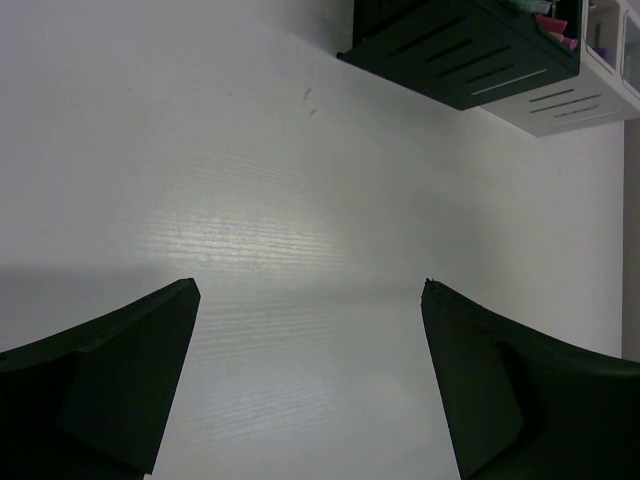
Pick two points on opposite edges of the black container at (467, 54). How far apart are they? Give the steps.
True size ≈ 21.8 cm
Edge pixels: (342, 55), (579, 55)
Size in the image = 579 - 342 = 237 px
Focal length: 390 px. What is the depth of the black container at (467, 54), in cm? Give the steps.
Distance from the camera = focal length × true size / size in the image = 390 × 21.8 / 237 = 35.9 cm
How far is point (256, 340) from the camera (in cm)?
31.3
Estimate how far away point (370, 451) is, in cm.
38.2
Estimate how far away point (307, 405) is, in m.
0.339
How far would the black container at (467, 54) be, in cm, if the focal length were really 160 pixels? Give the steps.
Distance from the camera = focal length × true size / size in the image = 160 × 21.8 / 237 = 14.7 cm
